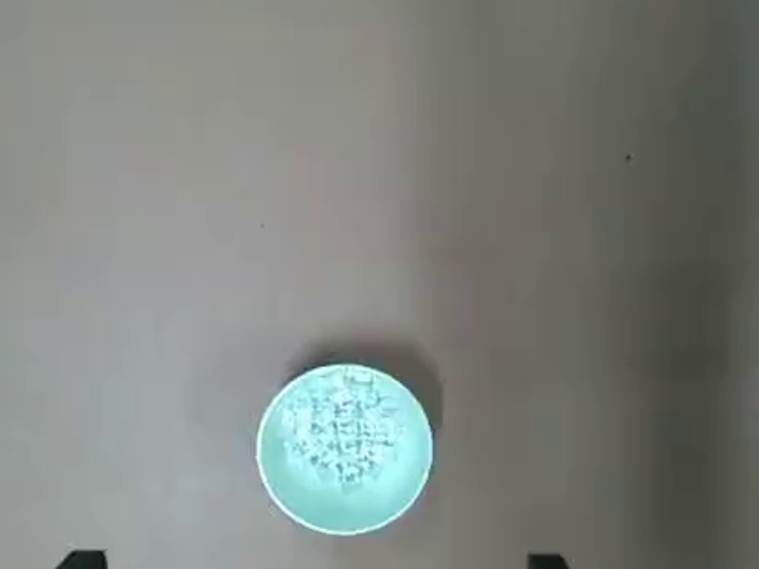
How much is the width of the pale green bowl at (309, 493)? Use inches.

5.4 inches

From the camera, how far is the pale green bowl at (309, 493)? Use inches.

22.9 inches

